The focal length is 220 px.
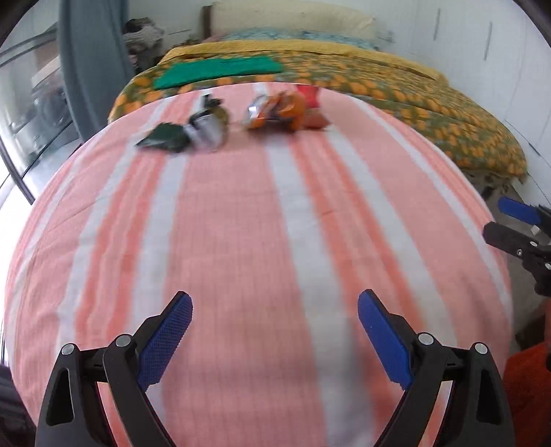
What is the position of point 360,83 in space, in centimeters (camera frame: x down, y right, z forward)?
(-37.8, 22.7, 48.3)

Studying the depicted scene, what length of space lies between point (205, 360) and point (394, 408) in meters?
0.115

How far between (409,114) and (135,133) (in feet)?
2.113

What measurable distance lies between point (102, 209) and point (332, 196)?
0.227m

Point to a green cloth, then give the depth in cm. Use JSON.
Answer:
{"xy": [218, 70], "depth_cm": 49.9}

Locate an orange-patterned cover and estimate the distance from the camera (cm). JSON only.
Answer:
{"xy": [403, 89], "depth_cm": 51.3}

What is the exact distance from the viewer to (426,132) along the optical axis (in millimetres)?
488

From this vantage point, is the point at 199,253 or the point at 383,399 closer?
the point at 383,399

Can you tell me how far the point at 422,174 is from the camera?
0.229 m

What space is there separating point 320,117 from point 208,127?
0.144 m

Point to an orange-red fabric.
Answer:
(527, 384)

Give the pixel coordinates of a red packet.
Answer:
[308, 95]

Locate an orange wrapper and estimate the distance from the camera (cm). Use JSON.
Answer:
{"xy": [276, 110], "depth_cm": 23.0}

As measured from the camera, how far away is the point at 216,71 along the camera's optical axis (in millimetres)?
490

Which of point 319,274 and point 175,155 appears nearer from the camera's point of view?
point 319,274

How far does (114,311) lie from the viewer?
0.116 meters

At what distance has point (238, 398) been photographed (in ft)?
0.295

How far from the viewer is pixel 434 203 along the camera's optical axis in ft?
0.643

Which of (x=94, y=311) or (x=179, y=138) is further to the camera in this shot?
(x=179, y=138)

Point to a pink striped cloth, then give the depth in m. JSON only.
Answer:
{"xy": [258, 228], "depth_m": 0.166}

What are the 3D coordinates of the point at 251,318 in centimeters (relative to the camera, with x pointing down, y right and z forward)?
(5.5, -1.4, 12.2)

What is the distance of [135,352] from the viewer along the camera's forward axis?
0.058 metres

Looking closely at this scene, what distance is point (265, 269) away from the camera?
0.471ft
